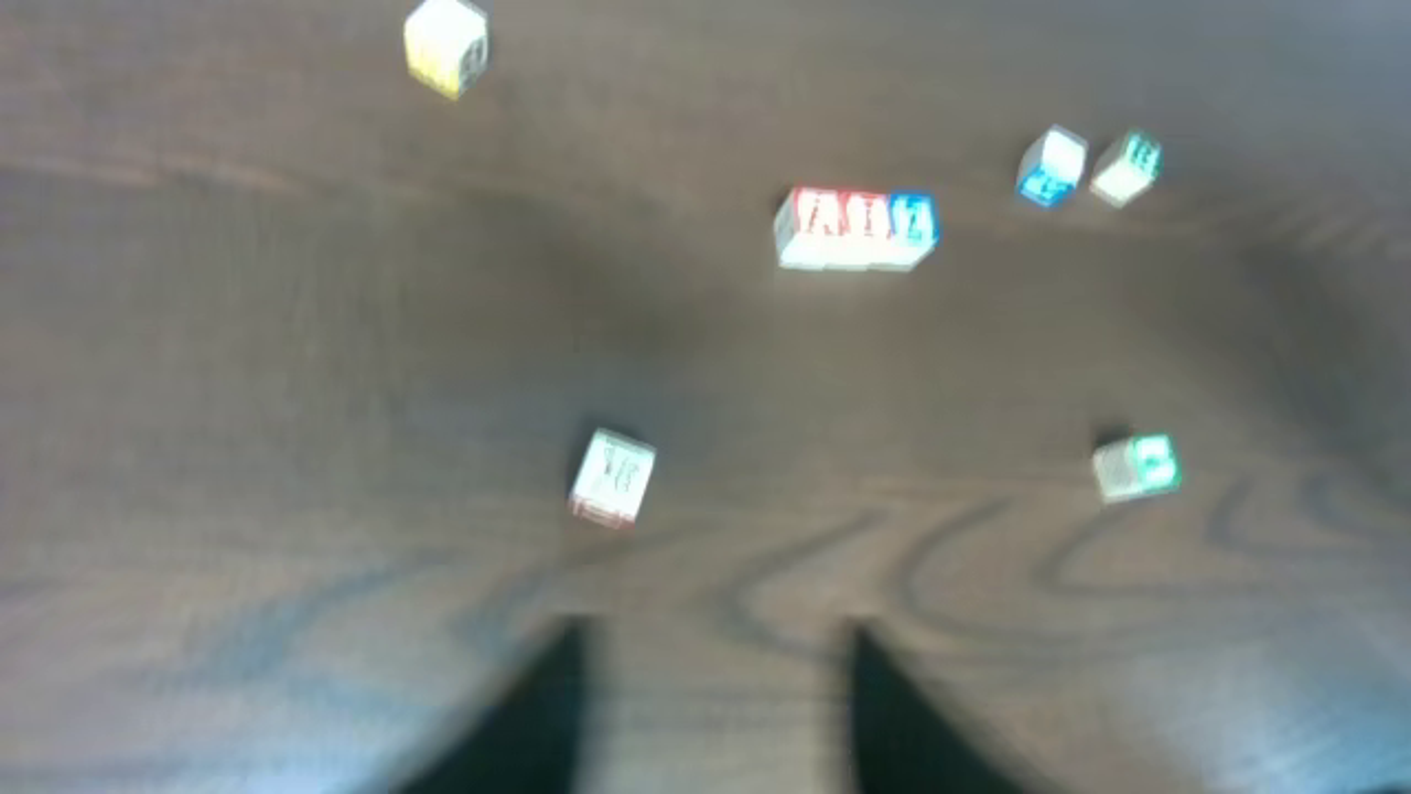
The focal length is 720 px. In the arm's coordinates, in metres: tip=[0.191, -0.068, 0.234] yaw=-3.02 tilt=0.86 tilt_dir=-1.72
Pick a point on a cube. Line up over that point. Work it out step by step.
Cube: at (448, 43)
Going straight down, the gripper lands at: (542, 661)
Gap right in the image ≈ -0.076 m
Gap up in the image ≈ 0.297 m
Image right, in the arm's axes = (cos(yaw), sin(yaw)) = (cos(-3.02), sin(-3.02)) = (-0.993, -0.121)
Image up, in the arm's axes = (-sin(yaw), cos(yaw)) = (0.121, -0.993)
Move = gap right × image right + gap up × image up = -0.076 × (-0.993, -0.121) + 0.297 × (0.121, -0.993) = (0.111, -0.286) m
New position = tip + move = (0.191, -0.068) + (0.111, -0.286) = (0.302, -0.354) m
Distance to move = √(0.111² + (-0.286)²) = 0.307 m
Lined up before moving (within 0.02 m)? 0.307 ≥ 0.02, so no
